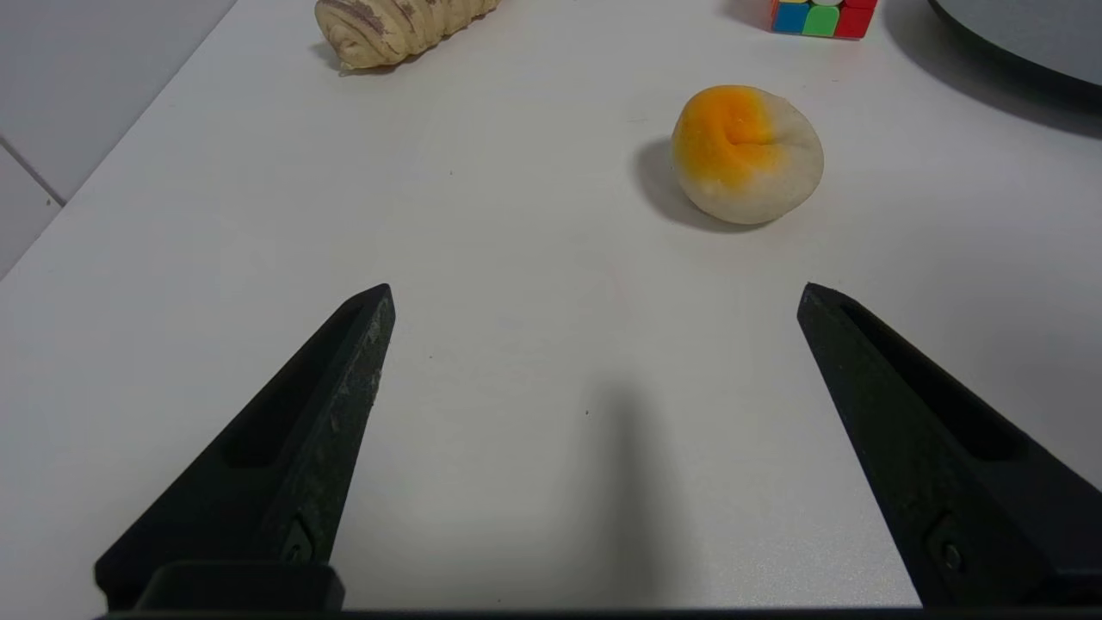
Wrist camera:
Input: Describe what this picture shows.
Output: Two black gripper fingers reach over a white surface holding a round bun-like object with an orange patch, a ridged tan roll, part of a colourful cube and the edge of a dark round object.
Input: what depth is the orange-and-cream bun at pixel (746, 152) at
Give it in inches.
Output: approximately 8.7 inches
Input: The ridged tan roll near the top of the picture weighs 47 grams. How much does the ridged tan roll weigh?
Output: The ridged tan roll weighs 47 grams.
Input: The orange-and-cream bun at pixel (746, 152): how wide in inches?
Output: approximately 2.5 inches
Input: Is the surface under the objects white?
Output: Yes, the surface is white.
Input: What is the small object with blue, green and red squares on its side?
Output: A puzzle cube
